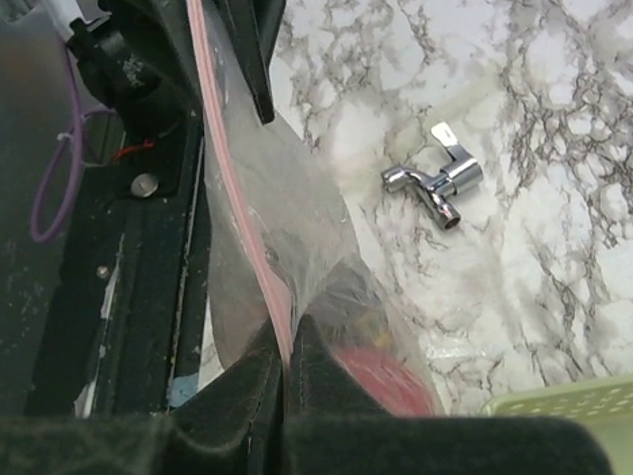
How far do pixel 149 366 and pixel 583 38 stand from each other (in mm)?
554

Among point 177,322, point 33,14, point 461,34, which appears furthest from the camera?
point 33,14

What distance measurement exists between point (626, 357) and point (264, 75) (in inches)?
14.78

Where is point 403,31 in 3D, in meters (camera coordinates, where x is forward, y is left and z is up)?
(0.624, -0.101, 0.239)

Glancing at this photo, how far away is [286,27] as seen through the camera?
2.170ft

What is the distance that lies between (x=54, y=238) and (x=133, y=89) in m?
0.171

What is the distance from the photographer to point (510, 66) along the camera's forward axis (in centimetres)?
56.9

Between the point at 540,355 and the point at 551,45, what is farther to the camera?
the point at 551,45

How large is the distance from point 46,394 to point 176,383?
114 millimetres

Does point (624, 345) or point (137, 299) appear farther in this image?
point (137, 299)

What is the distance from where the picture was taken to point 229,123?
132 mm

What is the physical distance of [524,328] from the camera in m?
0.421

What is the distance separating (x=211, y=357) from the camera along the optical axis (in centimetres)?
44.5

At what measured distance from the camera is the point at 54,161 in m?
0.595

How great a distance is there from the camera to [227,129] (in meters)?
0.132

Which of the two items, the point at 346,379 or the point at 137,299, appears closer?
the point at 346,379

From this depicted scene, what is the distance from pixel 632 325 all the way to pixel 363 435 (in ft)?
1.482

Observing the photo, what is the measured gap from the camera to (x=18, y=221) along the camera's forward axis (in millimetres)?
562

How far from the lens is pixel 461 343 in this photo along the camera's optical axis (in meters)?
0.422

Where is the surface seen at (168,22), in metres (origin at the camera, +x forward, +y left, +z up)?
(0.148, 0.041, 0.059)

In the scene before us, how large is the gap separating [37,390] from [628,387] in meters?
0.458

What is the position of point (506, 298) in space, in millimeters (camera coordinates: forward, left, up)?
(436, -157, -50)

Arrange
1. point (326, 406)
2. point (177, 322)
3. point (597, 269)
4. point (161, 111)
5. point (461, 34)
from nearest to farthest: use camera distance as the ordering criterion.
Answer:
1. point (326, 406)
2. point (597, 269)
3. point (177, 322)
4. point (161, 111)
5. point (461, 34)
